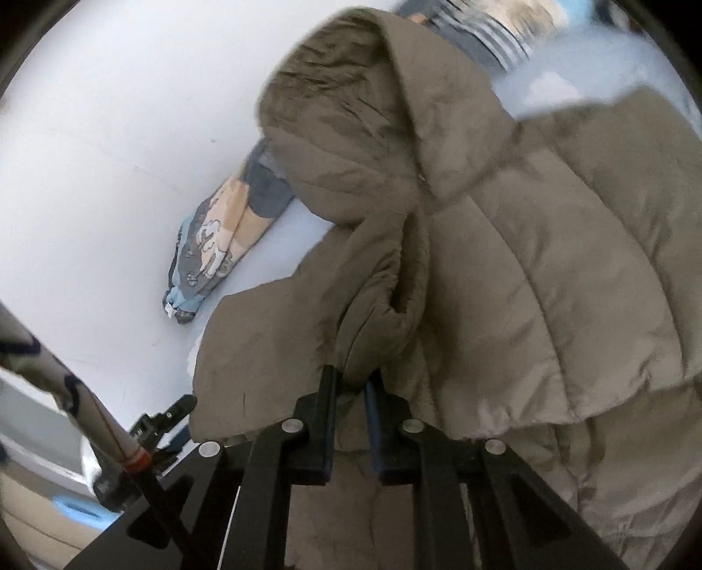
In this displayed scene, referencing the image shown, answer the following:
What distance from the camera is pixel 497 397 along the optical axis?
0.108m

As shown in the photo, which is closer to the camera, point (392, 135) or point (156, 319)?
point (392, 135)

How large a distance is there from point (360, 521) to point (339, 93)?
463 mm

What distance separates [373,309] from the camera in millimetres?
117

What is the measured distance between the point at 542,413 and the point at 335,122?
389 millimetres

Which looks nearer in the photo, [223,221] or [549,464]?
[549,464]

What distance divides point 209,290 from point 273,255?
376mm

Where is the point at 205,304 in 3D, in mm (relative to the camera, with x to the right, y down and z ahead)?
(-461, 3, 804)

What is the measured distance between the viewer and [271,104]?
0.280 m

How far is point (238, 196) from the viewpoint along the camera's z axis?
1.769 ft

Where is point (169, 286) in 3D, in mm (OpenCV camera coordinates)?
(-653, -63, 843)

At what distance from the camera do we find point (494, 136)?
0.606 feet

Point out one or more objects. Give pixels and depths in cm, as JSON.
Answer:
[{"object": "jacket", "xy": [549, 272], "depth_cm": 10.5}, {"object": "hood", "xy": [351, 127], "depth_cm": 31.4}]

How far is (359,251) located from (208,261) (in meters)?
0.685

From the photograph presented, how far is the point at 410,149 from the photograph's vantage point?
290 millimetres

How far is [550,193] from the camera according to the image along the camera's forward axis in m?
0.115

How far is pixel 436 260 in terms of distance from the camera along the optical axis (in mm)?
164

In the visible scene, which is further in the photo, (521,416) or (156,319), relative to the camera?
(156,319)
